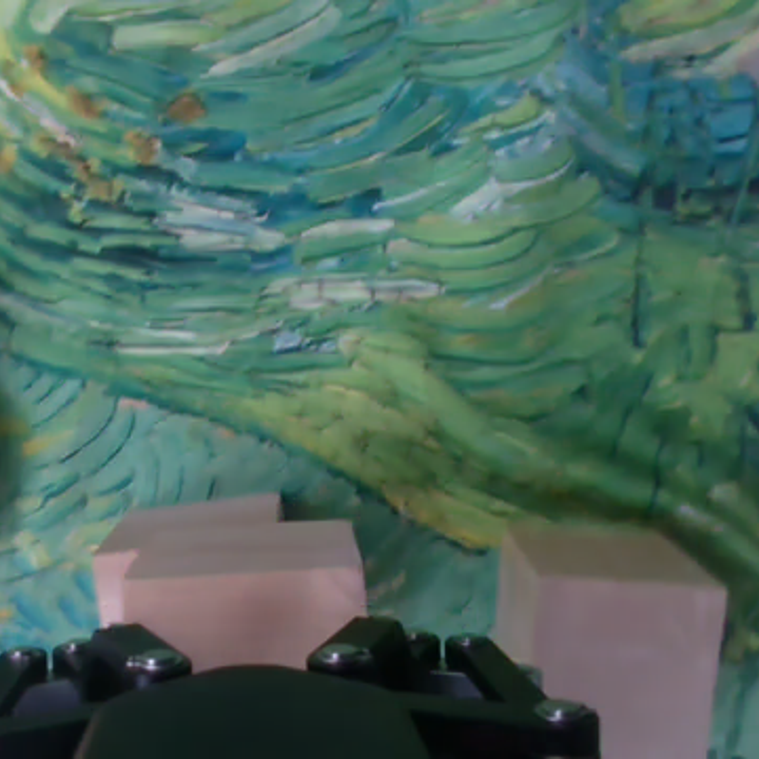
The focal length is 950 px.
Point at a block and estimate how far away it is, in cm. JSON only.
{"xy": [612, 608], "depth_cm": 30.0}
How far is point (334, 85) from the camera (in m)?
0.344
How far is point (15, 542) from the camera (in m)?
0.367
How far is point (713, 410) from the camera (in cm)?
34.9
